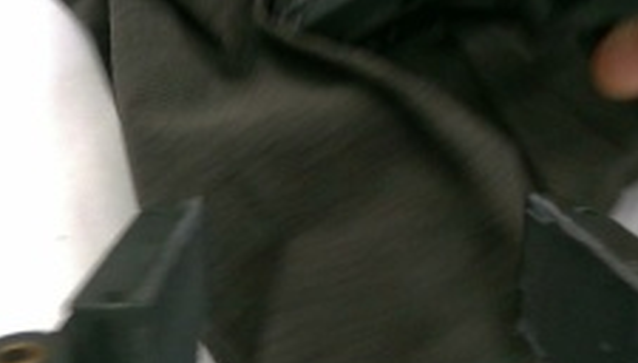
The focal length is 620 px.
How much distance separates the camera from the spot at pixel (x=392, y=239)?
0.184 meters or so.
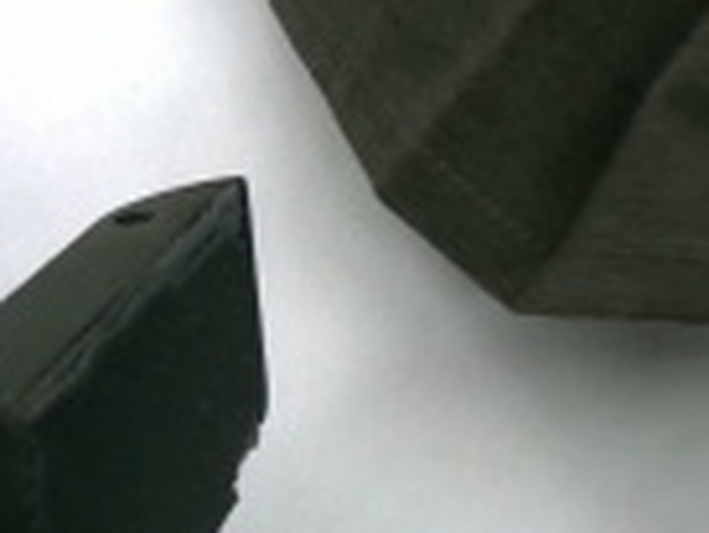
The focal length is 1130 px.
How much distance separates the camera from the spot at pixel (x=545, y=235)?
0.167 meters or so.
